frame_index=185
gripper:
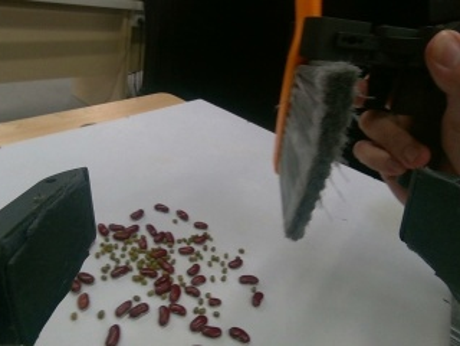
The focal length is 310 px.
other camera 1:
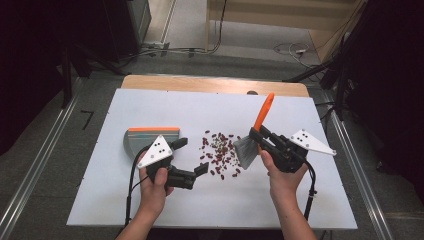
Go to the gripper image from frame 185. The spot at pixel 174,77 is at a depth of 1340 mm.
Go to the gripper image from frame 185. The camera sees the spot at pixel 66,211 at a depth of 71 mm.
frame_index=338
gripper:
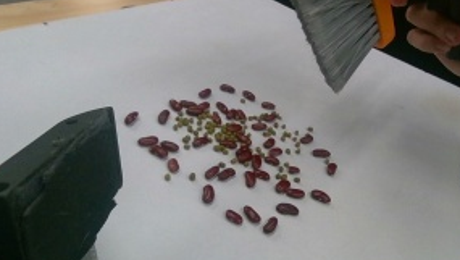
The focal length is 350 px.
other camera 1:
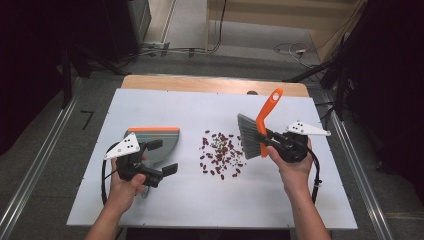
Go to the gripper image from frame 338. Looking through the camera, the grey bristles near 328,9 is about 271 mm away.
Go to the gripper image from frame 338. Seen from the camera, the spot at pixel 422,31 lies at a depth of 318 mm.
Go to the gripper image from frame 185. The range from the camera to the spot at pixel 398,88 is 207 mm.
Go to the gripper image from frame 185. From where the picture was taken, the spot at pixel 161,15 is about 1296 mm away.
